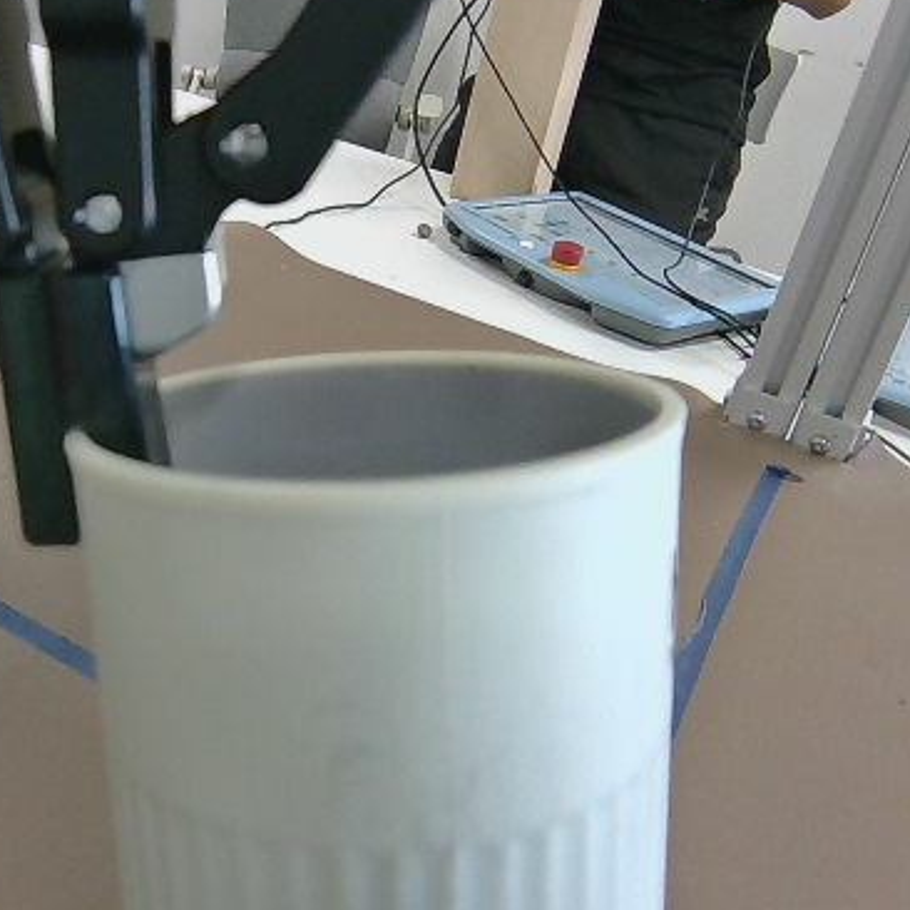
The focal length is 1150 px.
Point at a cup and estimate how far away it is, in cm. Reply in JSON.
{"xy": [384, 600], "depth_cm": 11.3}
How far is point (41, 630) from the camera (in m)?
0.39
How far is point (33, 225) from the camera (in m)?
0.14
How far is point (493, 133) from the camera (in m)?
1.27
